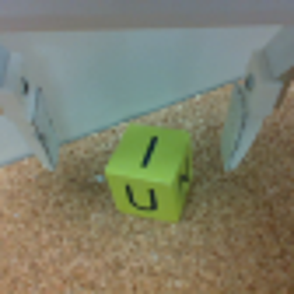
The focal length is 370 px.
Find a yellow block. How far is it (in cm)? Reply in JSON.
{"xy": [152, 180], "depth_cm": 15.9}
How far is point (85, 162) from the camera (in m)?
0.210
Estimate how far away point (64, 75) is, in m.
0.225
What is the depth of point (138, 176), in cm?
16.1
